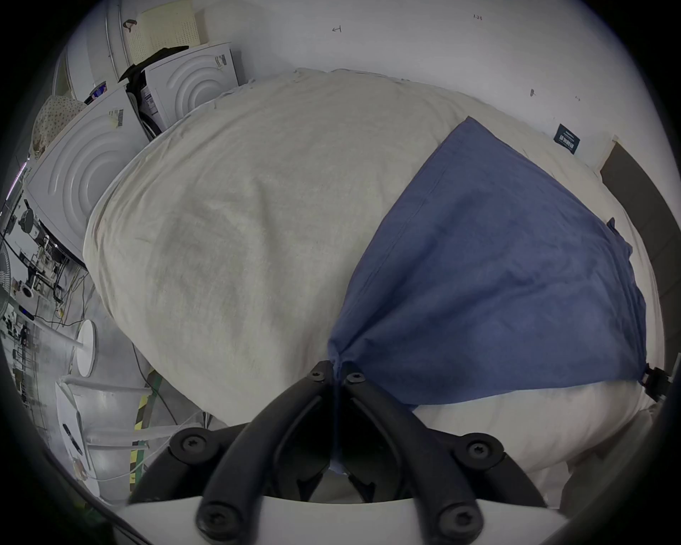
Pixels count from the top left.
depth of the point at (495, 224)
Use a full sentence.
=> From where the picture was taken, the point at (495, 224) is about 6.6 inches away.
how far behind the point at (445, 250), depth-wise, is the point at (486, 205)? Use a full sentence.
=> The range offset of the point at (486, 205) beyond the point at (445, 250) is 0.9 inches.
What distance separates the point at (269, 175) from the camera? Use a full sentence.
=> In this image, the depth of the point at (269, 175) is roughly 7.7 inches.
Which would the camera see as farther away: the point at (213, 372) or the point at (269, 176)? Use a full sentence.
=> Between the point at (213, 372) and the point at (269, 176), the object deeper in the scene is the point at (269, 176).
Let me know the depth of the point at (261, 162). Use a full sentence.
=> The depth of the point at (261, 162) is 8.3 inches.
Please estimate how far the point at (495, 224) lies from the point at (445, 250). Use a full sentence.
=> Going straight from the point at (495, 224) to the point at (445, 250) covers 3.2 inches.
